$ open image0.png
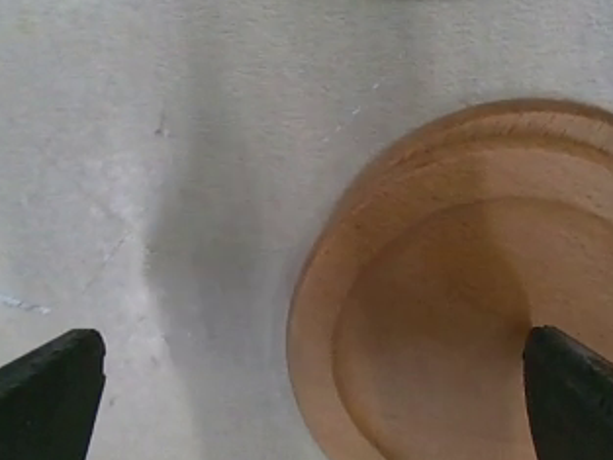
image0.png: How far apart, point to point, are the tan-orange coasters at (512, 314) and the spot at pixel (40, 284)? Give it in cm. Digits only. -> 10.3
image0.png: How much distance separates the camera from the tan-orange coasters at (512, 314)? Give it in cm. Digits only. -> 15.3
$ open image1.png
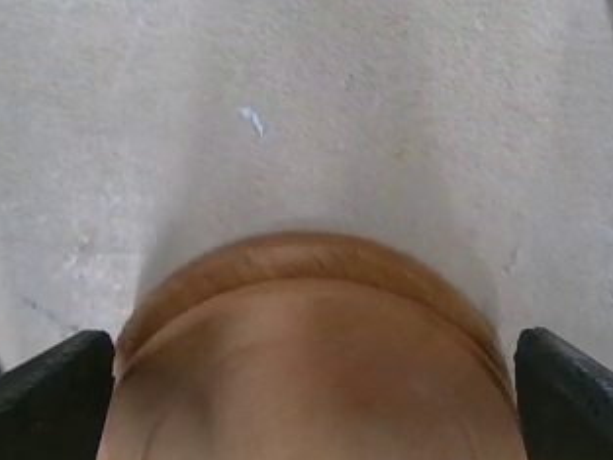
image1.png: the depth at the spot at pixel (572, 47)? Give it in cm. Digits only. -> 14.6
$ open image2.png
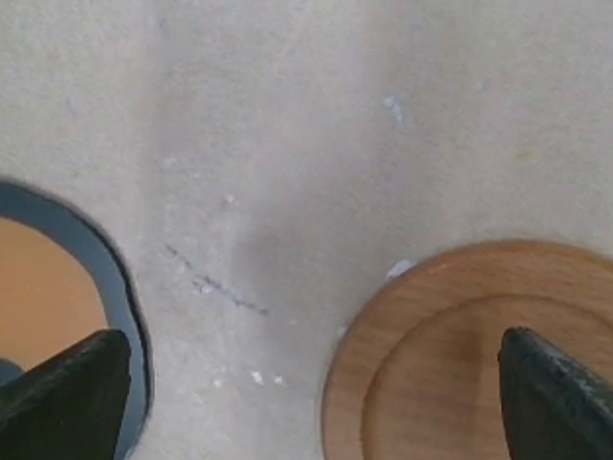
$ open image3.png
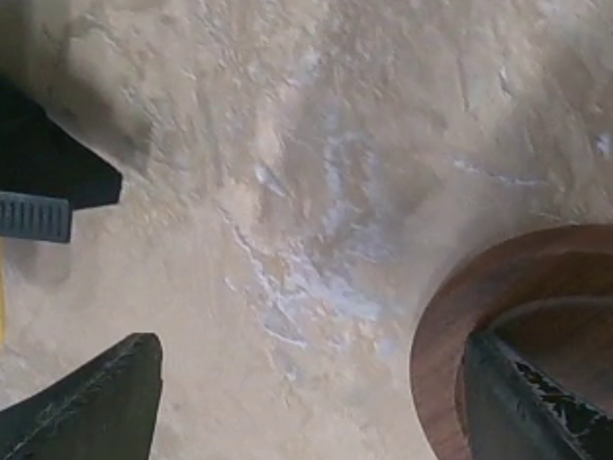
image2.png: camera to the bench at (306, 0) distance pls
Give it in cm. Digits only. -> 16.8
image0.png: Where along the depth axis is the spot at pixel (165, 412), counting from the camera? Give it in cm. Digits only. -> 18.3
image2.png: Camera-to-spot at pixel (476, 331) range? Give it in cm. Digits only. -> 16.8
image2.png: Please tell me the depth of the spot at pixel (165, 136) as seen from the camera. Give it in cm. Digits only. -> 18.1
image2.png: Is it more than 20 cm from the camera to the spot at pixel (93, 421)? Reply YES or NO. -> NO
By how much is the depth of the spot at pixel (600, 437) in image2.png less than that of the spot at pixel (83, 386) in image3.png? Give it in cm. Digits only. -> 2.3
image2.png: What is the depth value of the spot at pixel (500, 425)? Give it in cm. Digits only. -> 17.1
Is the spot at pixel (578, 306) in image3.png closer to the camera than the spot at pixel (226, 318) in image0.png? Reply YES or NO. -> YES
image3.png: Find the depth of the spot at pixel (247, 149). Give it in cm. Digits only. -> 16.6
